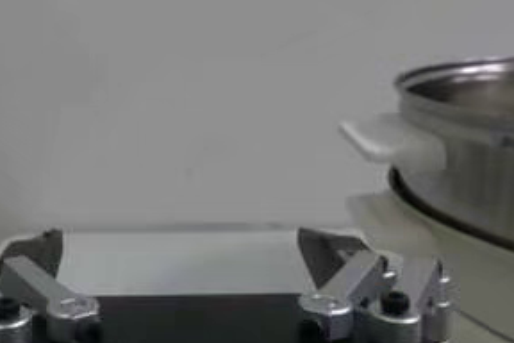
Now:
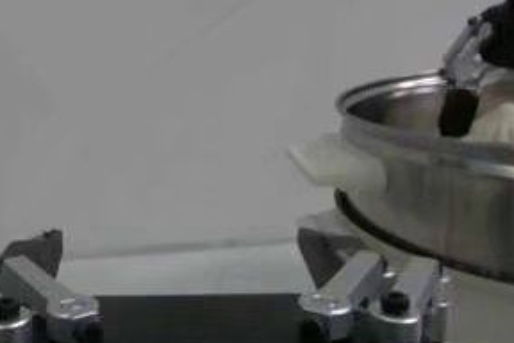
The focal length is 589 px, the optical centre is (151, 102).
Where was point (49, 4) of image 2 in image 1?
out of view
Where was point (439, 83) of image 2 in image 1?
[506, 69]
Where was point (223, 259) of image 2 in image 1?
[266, 241]
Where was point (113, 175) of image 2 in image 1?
[160, 152]
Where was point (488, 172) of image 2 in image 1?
out of view
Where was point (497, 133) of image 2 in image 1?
out of view
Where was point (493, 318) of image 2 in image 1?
out of view
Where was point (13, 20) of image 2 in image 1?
out of view
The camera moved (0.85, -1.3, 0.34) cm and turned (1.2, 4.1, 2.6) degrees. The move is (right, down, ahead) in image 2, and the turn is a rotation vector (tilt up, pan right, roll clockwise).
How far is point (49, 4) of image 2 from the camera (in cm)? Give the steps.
Same point in image 1: out of view, so can't triangulate
Depth by eye ≈ 68.6 cm
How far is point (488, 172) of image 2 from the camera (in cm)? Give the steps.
Same point in image 1: out of view, so can't triangulate
Depth by eye ≈ 29.4 cm
